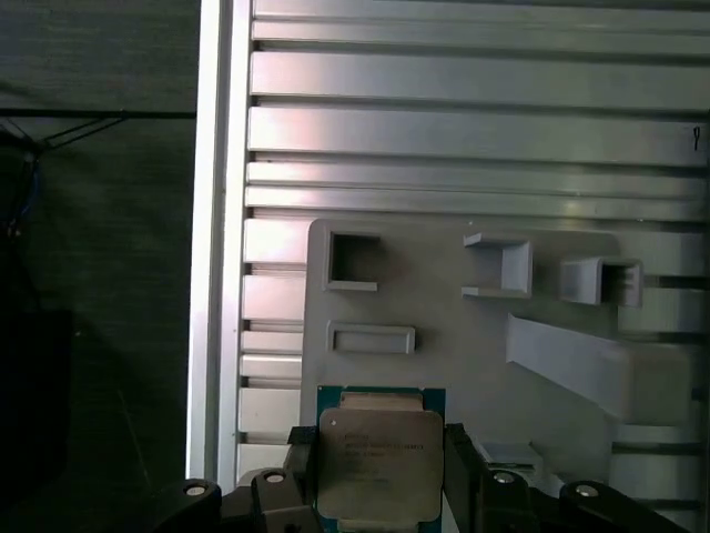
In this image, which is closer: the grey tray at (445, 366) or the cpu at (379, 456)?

The cpu, I think.

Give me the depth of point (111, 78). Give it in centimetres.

Approximately 117.8 cm.

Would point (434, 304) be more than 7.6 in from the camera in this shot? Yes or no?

yes

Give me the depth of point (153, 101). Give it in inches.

I'd say 46.2 in.

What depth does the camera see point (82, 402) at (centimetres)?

Maybe 114.9 cm.

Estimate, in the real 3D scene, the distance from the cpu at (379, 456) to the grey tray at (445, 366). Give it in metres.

Estimated: 0.164 m.

